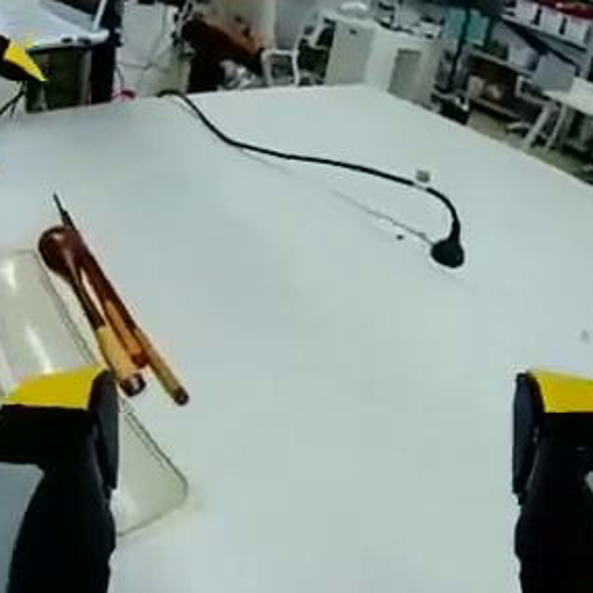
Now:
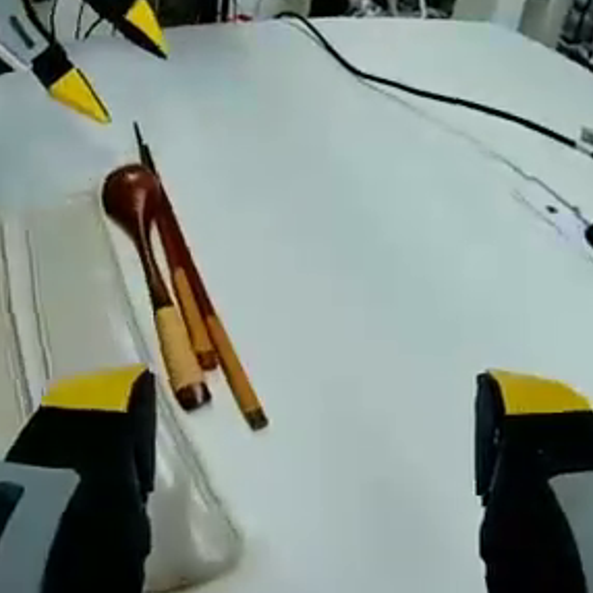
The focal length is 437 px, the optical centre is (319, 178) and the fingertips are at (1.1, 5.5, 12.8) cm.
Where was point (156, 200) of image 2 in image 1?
[82, 253]
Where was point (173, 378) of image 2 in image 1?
[115, 374]
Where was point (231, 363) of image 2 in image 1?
[155, 360]
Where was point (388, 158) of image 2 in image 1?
[261, 210]
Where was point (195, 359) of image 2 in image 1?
[131, 360]
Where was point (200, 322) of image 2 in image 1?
[129, 335]
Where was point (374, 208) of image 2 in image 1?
[251, 248]
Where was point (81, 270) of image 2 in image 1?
[32, 307]
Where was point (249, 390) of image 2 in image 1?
[172, 377]
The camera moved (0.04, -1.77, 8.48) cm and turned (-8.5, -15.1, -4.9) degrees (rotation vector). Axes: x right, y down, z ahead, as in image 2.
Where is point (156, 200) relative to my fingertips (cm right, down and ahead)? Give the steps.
In image 1: (82, 253)
Lens distortion: too large to triangulate
Depth by eye ≈ 26.4 cm
Right of the camera ≈ -10.3 cm
Down from the camera ≈ 1.4 cm
From the fingertips = (right, down, depth) − fingertips = (-10.3, 1.4, 26.4) − (1.1, 5.5, 12.8) = (-11.4, -4.1, 13.6) cm
Is that point where the fingertips would close? no
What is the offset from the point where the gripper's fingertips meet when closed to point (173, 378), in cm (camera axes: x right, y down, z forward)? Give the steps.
In image 1: (115, 374)
Lens distortion: too large to triangulate
Depth by eye ≈ 17.5 cm
Right of the camera ≈ -6.6 cm
Down from the camera ≈ 9.1 cm
From the fingertips = (right, down, depth) − fingertips = (-6.6, 9.1, 17.5) − (1.1, 5.5, 12.8) = (-7.7, 3.6, 4.7) cm
Is that point where the fingertips would close? no
